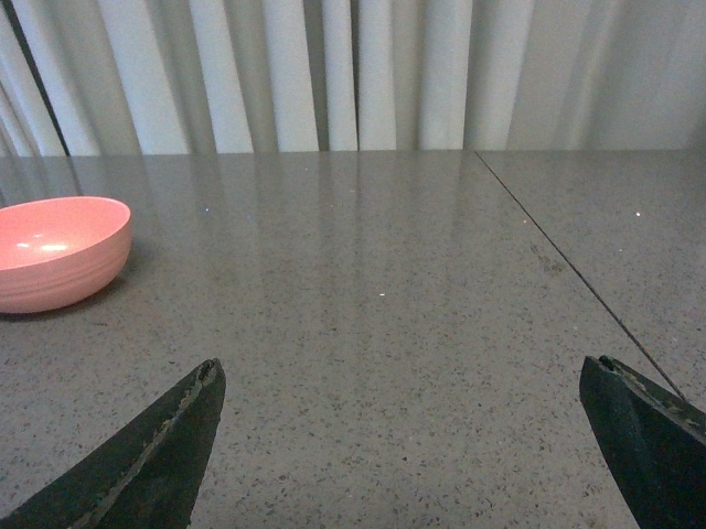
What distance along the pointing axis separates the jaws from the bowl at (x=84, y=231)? 0.281 m
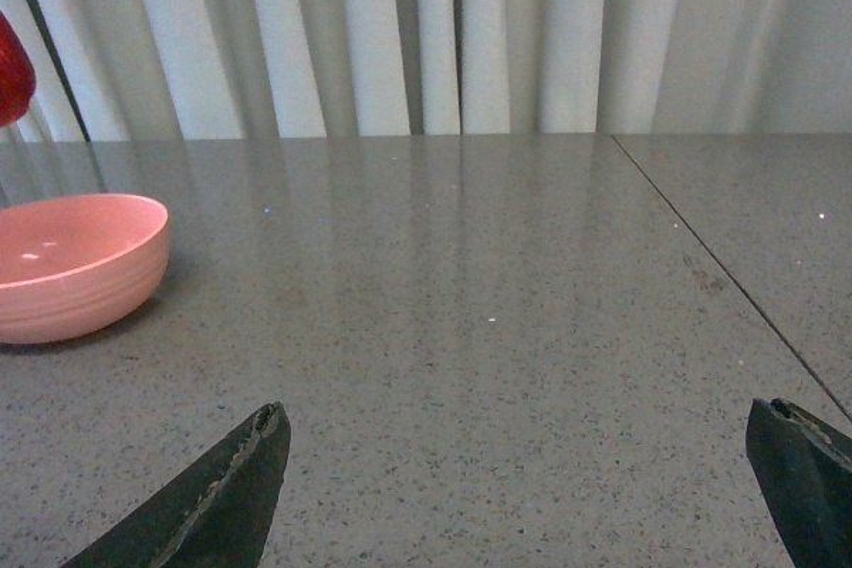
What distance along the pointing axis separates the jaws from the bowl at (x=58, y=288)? 0.174 m
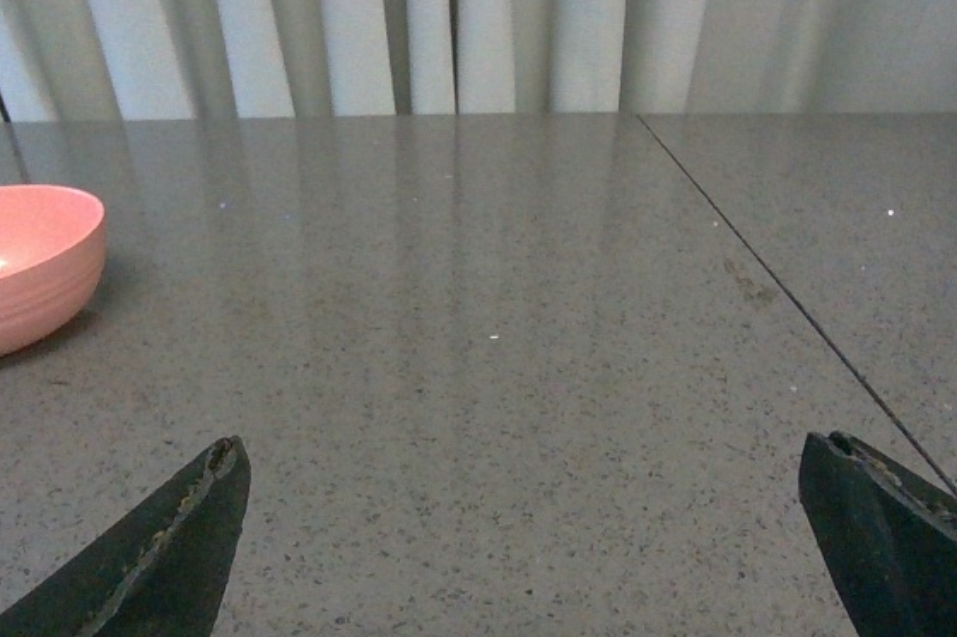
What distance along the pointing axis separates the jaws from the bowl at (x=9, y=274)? 0.184 m
